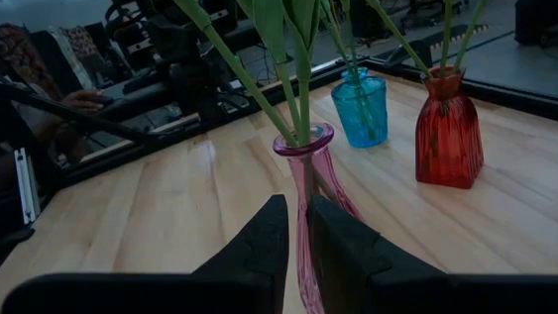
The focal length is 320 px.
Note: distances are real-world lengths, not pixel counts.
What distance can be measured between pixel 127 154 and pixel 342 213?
0.668 meters

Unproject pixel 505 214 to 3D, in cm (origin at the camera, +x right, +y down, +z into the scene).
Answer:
(18.8, 4.8, 27.0)

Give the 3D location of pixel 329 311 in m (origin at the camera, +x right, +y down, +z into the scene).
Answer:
(0.013, 0.040, 0.084)

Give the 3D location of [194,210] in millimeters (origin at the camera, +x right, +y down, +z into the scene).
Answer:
(-112, 71, 424)

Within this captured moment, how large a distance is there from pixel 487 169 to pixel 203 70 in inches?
20.28

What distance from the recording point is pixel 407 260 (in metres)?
0.064

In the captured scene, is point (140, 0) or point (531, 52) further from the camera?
point (531, 52)

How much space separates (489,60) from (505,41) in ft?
1.486

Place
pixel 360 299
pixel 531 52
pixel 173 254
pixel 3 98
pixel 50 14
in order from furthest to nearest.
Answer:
pixel 50 14 → pixel 531 52 → pixel 3 98 → pixel 173 254 → pixel 360 299

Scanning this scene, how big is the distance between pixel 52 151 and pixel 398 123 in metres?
0.685

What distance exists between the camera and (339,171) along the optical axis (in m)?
0.400

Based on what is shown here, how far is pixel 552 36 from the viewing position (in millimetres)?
2453

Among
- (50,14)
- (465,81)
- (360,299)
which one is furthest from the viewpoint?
(50,14)

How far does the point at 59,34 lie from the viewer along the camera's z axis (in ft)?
15.540

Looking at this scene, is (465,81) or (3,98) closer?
(465,81)

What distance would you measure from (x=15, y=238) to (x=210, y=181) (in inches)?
13.24

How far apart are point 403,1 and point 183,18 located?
189.83 inches

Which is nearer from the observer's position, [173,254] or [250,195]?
[173,254]

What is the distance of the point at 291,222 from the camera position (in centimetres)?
34.4

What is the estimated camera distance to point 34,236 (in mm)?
503

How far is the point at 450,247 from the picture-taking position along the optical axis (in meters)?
0.259

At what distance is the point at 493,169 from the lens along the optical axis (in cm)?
32.0

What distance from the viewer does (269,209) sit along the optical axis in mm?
91
